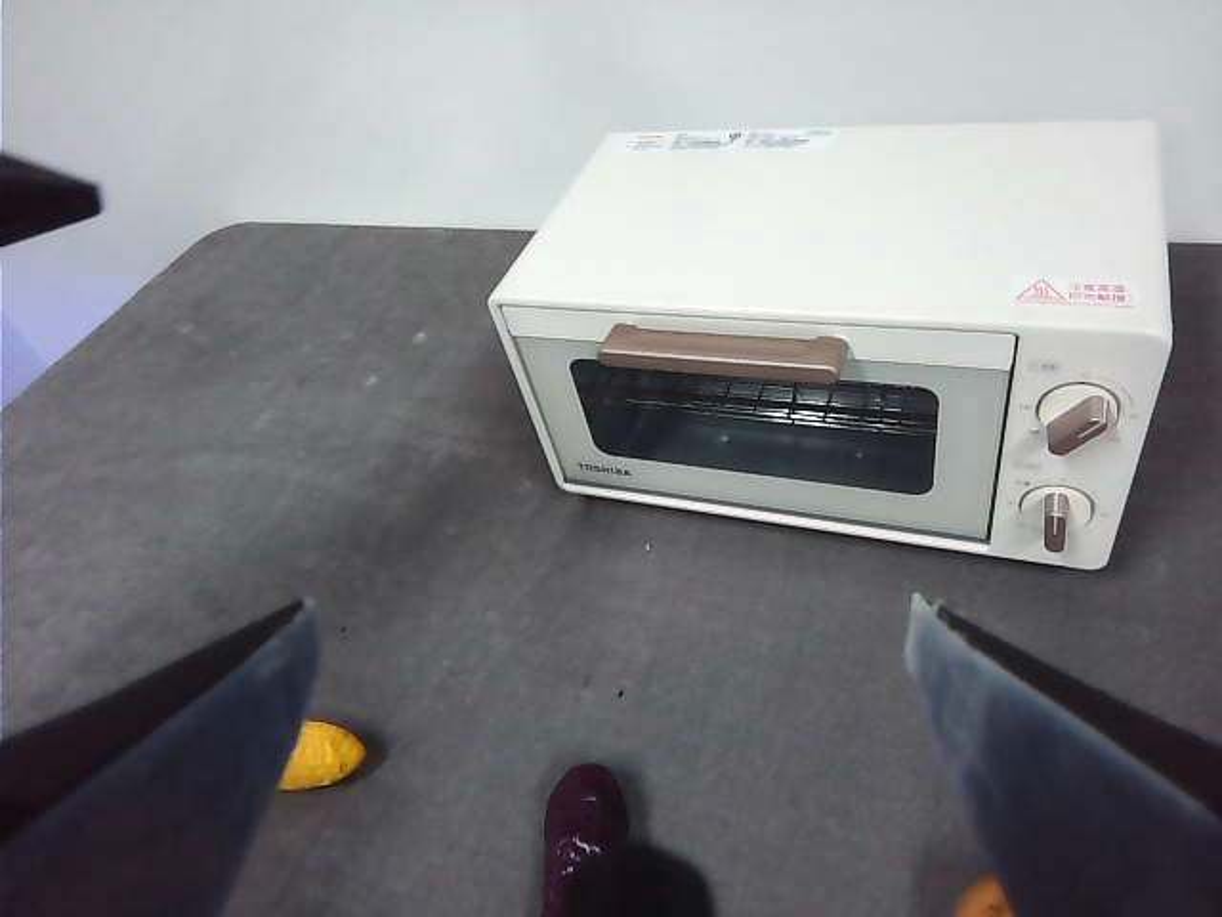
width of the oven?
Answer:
approx. 35.3 cm
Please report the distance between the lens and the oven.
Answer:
approx. 44.6 cm
